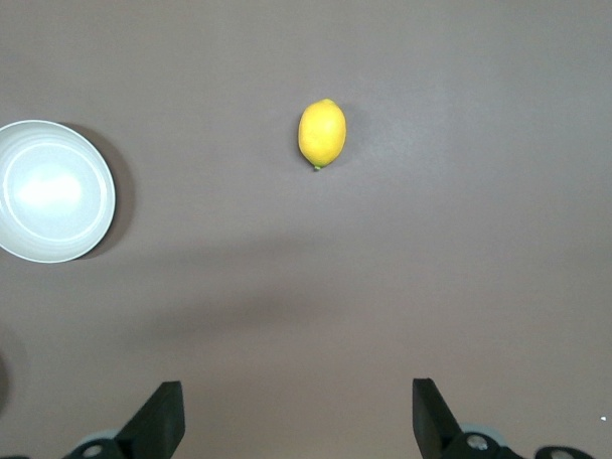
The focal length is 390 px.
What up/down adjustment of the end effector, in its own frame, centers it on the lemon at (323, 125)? 17.2 cm up.
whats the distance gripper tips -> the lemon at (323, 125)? 40.3 cm.
